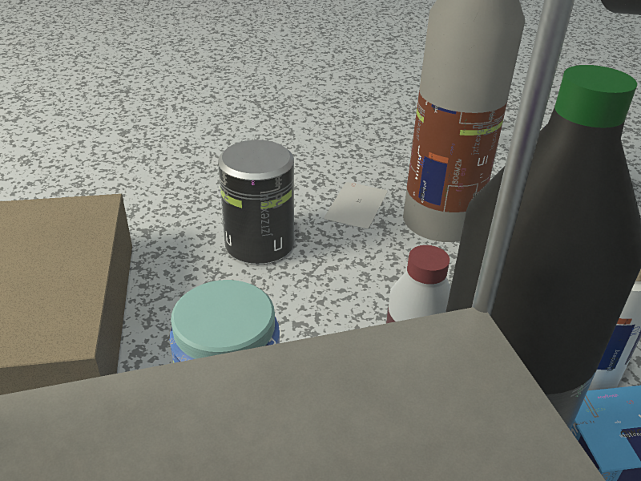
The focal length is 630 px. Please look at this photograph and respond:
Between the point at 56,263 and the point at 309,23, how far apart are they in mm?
872

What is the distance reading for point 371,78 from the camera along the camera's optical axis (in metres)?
1.04

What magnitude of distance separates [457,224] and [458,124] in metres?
0.12

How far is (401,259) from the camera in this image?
663 mm

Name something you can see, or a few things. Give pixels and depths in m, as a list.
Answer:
- can [257, 200]: 0.597 m
- card [356, 205]: 0.740 m

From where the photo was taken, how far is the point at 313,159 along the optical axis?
2.705ft

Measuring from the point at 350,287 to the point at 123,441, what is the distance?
0.41 meters

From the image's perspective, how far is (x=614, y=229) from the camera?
0.28 meters

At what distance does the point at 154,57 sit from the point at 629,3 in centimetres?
78.6

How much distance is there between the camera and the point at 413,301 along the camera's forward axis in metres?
0.46

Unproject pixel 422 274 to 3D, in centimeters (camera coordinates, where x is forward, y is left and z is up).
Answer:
(45.2, -7.4, -2.5)

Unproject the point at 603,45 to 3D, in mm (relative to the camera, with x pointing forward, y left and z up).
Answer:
(1199, -543, 374)

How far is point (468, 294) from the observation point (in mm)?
324

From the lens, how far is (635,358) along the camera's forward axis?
22.03 inches

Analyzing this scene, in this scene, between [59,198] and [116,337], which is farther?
[59,198]

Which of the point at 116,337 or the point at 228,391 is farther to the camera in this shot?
the point at 116,337

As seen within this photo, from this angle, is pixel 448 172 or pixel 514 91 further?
pixel 514 91

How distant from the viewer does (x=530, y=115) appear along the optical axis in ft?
0.74
